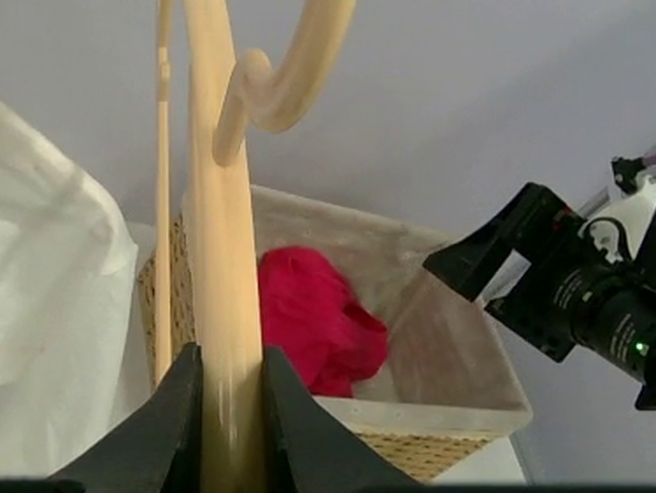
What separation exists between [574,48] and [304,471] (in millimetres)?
794

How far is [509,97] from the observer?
823 millimetres

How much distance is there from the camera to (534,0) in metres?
0.726

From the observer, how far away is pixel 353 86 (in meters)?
0.754

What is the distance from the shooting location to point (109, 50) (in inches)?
25.38

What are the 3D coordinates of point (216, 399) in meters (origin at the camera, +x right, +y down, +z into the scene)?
(-0.020, 0.028, 0.121)

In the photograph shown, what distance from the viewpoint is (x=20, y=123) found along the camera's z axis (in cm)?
31.7

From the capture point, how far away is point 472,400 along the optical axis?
30.79 inches

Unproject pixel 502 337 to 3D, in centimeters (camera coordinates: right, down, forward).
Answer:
(27.4, 14.6, 111.9)

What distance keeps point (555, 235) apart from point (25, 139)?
382 millimetres

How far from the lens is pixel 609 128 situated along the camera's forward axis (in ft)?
2.974

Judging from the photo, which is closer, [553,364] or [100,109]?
[100,109]

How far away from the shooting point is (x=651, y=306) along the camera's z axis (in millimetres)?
462

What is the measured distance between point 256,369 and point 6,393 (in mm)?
432

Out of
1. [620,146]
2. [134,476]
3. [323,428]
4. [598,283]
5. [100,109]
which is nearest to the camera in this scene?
[134,476]

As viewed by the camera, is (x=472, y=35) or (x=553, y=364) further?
(x=553, y=364)

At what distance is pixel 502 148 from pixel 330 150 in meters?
0.225
